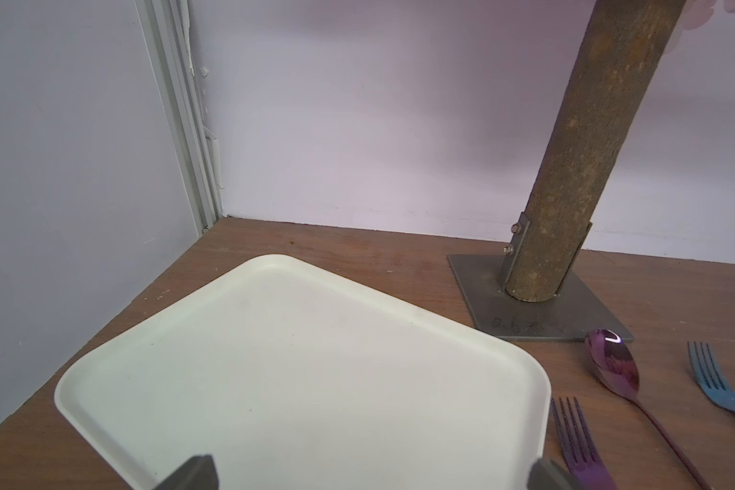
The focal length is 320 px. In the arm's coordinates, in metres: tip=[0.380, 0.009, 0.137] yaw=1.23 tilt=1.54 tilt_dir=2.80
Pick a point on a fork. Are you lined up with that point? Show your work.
Fork: at (712, 381)
Where the gripper would land if it went straight down: below the image
Error right in the image ≈ 0.301 m
Error up in the image ≈ 0.146 m
Image right, in the arm's axes = (cos(yaw), sin(yaw)) = (cos(1.23), sin(1.23)) = (0.334, 0.942)
Image up, in the arm's axes = (-sin(yaw), cos(yaw)) = (-0.942, 0.334)
Move = error right * image right + error up * image up = 0.301 * (0.334, 0.942) + 0.146 * (-0.942, 0.334) = (-0.037, 0.332) m
Goal = tip + move = (0.380, 0.009) + (-0.037, 0.332) = (0.343, 0.341) m
Distance to move = sqrt((-0.037)^2 + 0.332^2) = 0.334 m
Lined up (within 0.02 m)? 0.334 >= 0.02, so no
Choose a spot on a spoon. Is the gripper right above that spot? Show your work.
Spoon: at (609, 355)
Where the gripper would land if it went straight down: below the image
Error right in the image ≈ 0.212 m
Error up in the image ≈ 0.157 m
Image right, in the arm's axes = (cos(yaw), sin(yaw)) = (cos(1.23), sin(1.23)) = (0.334, 0.942)
Image up, in the arm's axes = (-sin(yaw), cos(yaw)) = (-0.942, 0.334)
Move = error right * image right + error up * image up = 0.212 * (0.334, 0.942) + 0.157 * (-0.942, 0.334) = (-0.077, 0.252) m
Goal = tip + move = (0.380, 0.009) + (-0.077, 0.252) = (0.303, 0.261) m
Distance to move = sqrt((-0.077)^2 + 0.252^2) = 0.264 m
Lined up (within 0.02 m)? 0.264 >= 0.02, so no
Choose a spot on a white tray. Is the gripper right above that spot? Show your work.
White tray: at (366, 415)
Where the gripper would land if it went straight down: below the image
Error right in the image ≈ 0.002 m
Error up in the image ≈ 0.110 m
Image right, in the arm's axes = (cos(yaw), sin(yaw)) = (cos(1.23), sin(1.23)) = (0.334, 0.942)
Image up, in the arm's axes = (-sin(yaw), cos(yaw)) = (-0.942, 0.334)
Move = error right * image right + error up * image up = 0.002 * (0.334, 0.942) + 0.110 * (-0.942, 0.334) = (-0.103, 0.039) m
Goal = tip + move = (0.380, 0.009) + (-0.103, 0.039) = (0.277, 0.048) m
Distance to move = sqrt((-0.103)^2 + 0.039^2) = 0.110 m
Lined up (within 0.02 m)? 0.110 >= 0.02, so no
